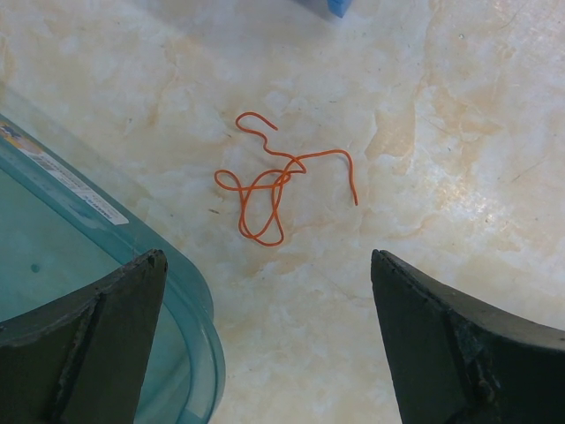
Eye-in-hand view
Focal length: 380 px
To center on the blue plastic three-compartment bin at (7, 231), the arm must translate left.
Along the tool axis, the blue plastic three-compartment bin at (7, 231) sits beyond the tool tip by 11.6 centimeters.
